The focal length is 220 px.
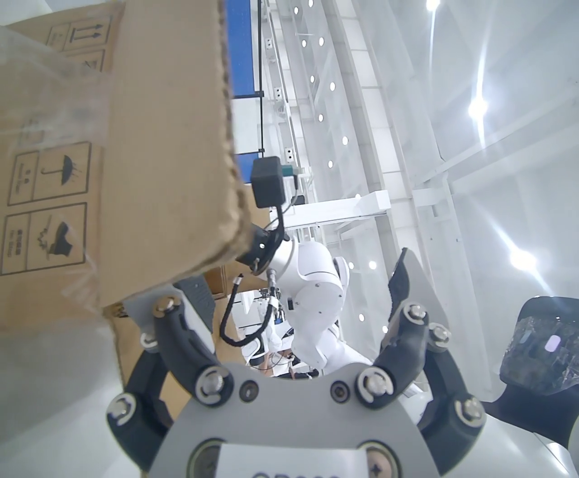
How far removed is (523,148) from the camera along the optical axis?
336.4cm

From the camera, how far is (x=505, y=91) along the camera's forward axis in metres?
3.344

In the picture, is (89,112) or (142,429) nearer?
(142,429)

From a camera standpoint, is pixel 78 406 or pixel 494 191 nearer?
pixel 78 406

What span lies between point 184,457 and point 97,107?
0.584ft

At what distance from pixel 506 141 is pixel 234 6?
4655mm

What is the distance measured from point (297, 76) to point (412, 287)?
8.829 meters

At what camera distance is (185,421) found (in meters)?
0.053

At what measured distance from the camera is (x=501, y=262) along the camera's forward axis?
12.683ft

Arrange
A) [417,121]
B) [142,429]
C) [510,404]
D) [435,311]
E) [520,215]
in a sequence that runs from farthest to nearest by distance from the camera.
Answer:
[417,121] > [520,215] > [510,404] > [435,311] > [142,429]

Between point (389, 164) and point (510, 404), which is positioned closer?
point (510, 404)

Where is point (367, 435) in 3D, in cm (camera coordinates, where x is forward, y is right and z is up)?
(5.0, 1.7, -4.8)

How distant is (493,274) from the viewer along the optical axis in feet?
13.111

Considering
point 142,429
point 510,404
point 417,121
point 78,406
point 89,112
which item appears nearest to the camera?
point 142,429

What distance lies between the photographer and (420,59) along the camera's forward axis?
173.52 inches

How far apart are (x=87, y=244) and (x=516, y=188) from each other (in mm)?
5344

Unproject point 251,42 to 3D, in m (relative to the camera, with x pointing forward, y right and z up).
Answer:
(2.095, -0.450, 1.989)

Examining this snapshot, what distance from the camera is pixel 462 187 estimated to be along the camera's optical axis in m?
4.314

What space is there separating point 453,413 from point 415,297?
0.139 ft

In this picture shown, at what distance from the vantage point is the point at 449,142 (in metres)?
4.277

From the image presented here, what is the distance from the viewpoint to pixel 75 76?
12.5 centimetres

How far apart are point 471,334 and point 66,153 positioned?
6.036m

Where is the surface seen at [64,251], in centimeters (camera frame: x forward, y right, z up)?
(10.3, -11.8, -0.7)
